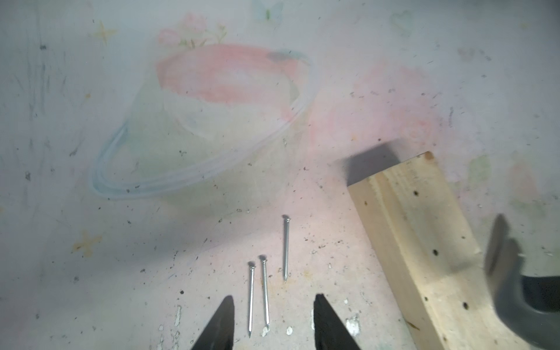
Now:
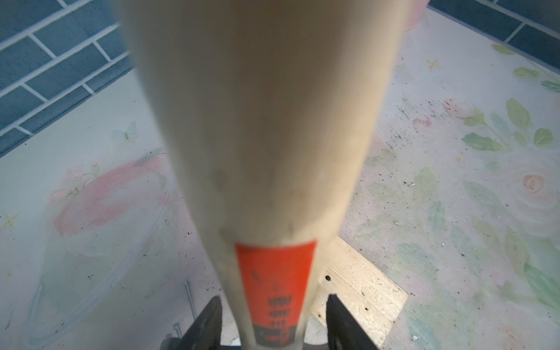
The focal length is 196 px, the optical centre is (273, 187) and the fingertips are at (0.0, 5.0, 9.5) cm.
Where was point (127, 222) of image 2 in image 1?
[241, 117]
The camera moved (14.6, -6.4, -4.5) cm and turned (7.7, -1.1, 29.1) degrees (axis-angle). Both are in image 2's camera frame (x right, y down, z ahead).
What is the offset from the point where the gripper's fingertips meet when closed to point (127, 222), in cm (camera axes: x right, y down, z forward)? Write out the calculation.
In image 1: (241, 117)
Lens distortion: small
Corrected for the turn = (241, 117) rotated by (-7.7, 1.1, -29.1) degrees = (223, 167)
Disparity in x = 223 - 127 = 96 px
Pixels from centre = 223 - 273 = -50 px
Depth = (focal length × move right - pixels from centre × move ahead) / disparity = (196 × 14.6 - (-50) × (-4.5)) / 96 = (2861.6 - 225) / 96 = 2636.6 / 96 = 27.5 cm
Right of the camera ≈ -20.4 cm
Down from the camera ≈ 4.6 cm
Offset = (right, down, depth) - fingertips = (-20.4, 4.6, 27.5) - (0.0, 5.0, 9.5) = (-20.4, -0.4, 18.0) cm
Between the fingers? no
